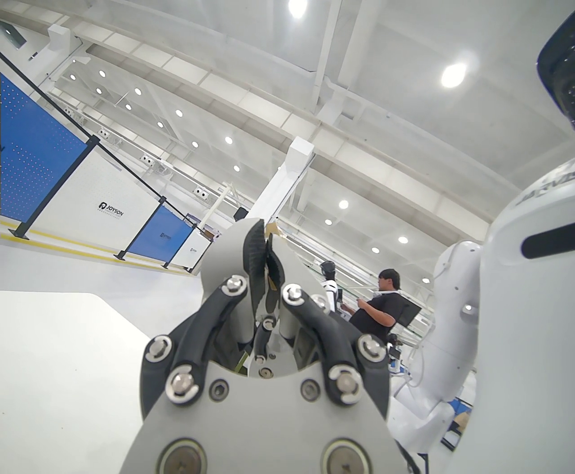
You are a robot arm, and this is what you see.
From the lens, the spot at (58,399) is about 0.28m away.
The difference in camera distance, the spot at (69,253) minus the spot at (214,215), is -4.26m.
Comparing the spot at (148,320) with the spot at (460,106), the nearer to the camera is the spot at (148,320).
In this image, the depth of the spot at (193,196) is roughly 6.37m.
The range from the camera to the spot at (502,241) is 0.22m.
